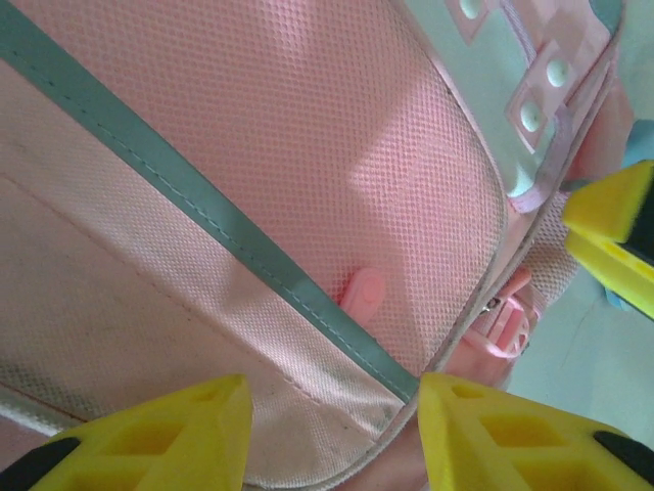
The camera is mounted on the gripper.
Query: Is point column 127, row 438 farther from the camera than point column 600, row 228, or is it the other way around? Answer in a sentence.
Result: Point column 600, row 228 is further away.
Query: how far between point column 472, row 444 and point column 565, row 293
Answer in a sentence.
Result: It comes to 34.4 cm.
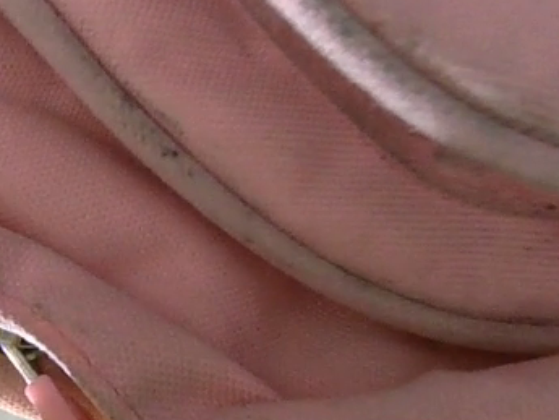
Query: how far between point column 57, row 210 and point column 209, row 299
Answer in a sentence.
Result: It comes to 2.3 cm.
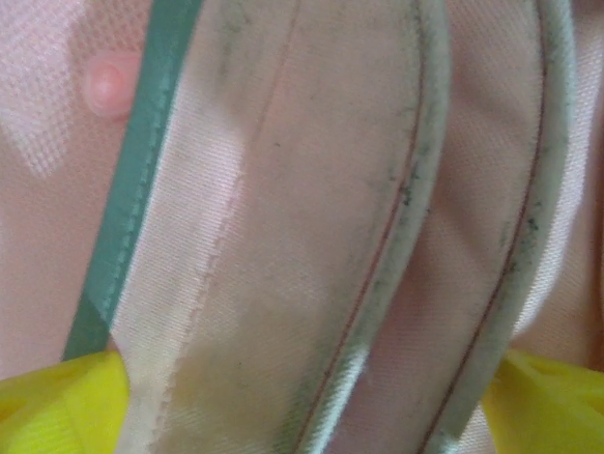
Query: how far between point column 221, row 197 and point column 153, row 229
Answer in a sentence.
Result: It comes to 1.7 cm.
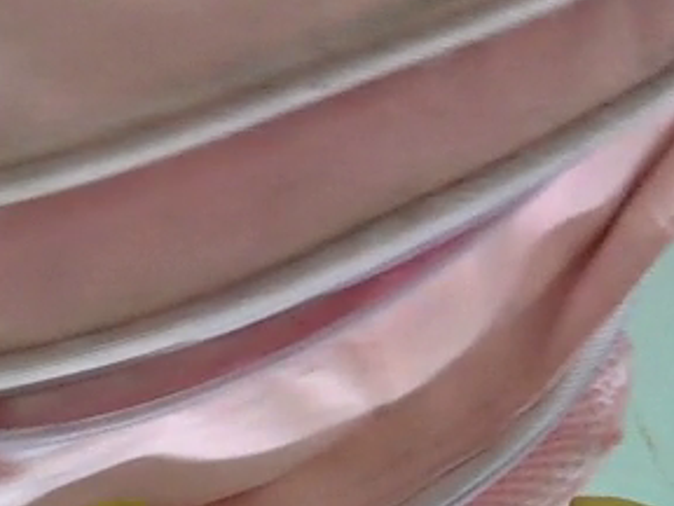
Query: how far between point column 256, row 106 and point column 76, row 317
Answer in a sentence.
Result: It comes to 4.1 cm.
